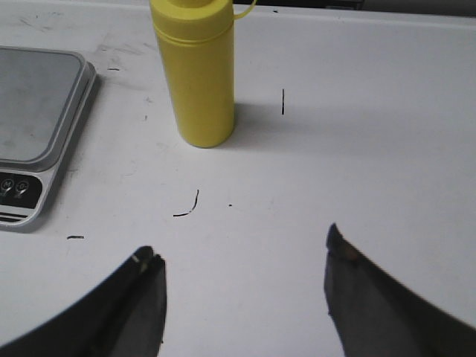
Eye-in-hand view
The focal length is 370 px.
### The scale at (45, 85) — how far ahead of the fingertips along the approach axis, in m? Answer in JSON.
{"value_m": 0.291}

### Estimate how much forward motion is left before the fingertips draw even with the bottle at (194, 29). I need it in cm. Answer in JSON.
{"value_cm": 17.8}

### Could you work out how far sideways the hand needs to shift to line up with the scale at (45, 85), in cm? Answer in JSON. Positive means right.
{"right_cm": -20.3}

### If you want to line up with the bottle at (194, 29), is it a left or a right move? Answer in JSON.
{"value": "left"}

